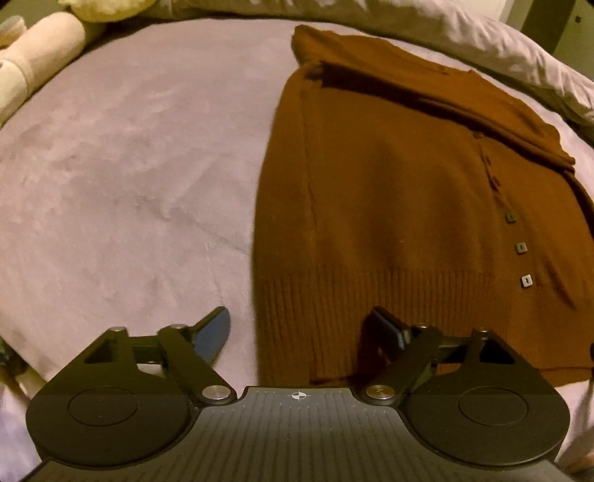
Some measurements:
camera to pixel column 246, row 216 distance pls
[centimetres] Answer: 17.2 cm.
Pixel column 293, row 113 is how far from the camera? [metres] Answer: 0.218 m.
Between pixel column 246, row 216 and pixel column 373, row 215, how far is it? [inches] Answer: 3.2 in.
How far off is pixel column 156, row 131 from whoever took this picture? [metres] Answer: 0.208 m.
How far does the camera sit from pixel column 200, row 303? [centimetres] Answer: 14.9 cm.
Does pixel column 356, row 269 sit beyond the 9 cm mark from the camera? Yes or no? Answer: Yes.
